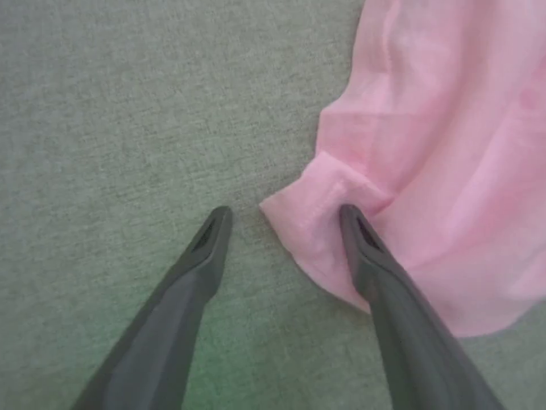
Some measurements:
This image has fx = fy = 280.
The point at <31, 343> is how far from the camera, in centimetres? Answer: The distance between the lens and the point at <31, 343> is 9.2cm.
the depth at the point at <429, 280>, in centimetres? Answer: From the lens, the point at <429, 280> is about 10.5cm away.
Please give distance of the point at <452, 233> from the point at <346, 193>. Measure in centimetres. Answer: Measured point to point, the point at <452, 233> and the point at <346, 193> are 4.5cm apart.
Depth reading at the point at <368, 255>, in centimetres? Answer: The point at <368, 255> lies at roughly 8.5cm from the camera.
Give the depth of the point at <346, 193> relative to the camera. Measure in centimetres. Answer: Along the camera's viewing axis, the point at <346, 193> is 10.7cm out.
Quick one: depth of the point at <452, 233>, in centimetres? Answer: Looking through the camera, the point at <452, 233> is about 10.8cm away.
